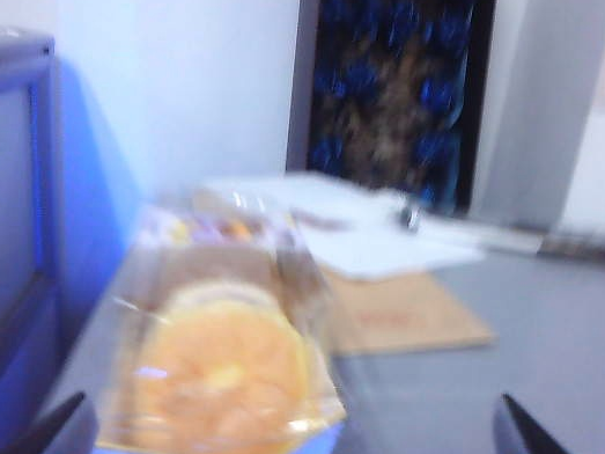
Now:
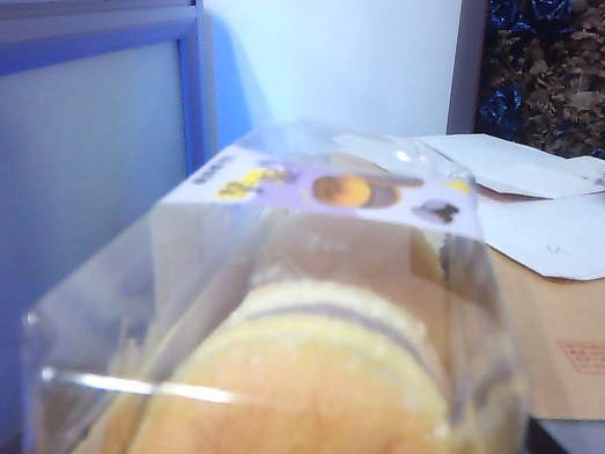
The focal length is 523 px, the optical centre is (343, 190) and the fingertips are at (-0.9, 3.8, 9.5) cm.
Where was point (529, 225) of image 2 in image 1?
[342, 244]
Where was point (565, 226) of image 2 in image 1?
[365, 245]
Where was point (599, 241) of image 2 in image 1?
[387, 254]
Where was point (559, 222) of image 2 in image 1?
[362, 242]
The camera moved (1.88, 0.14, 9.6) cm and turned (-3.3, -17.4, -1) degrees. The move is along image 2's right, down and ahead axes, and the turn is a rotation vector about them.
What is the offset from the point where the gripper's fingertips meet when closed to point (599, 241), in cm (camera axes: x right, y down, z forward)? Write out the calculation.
Match in image 1: (387, 254)
Lens distortion: small
With the camera's turn undone = (387, 254) rotated by (3.3, 17.4, 1) degrees = (555, 229)
Shift in x = 555 - 599 = -44 px
Pixels from centre = 555 - 343 = 212 px
Depth = (focal length * move right - pixels from centre * move ahead) / shift = (523 * 1.88 - 212 * 9.6) / (-44) = (983.24 - 2035.2) / (-44) = -1051.96 / (-44) = 23.9 cm
Right of the camera = (x - centre x) * depth / focal length = (599 - 343) * 23.9 / 523 = 11.7 cm
Down from the camera = (y - centre y) * depth / focal length = (241 - 190) * 23.9 / 523 = 2.3 cm
Offset = (right, down, depth) - fingertips = (11.7, 2.3, 23.9) - (-0.9, 3.8, 9.5) = (12.6, -1.5, 14.4) cm
Between the fingers? no
